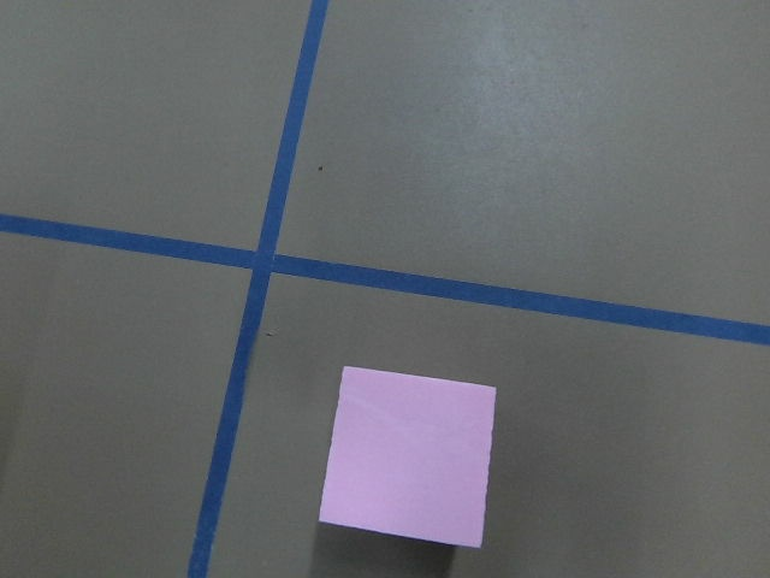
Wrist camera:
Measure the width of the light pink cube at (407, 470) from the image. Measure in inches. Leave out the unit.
2.4
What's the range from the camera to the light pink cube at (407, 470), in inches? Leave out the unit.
8.5
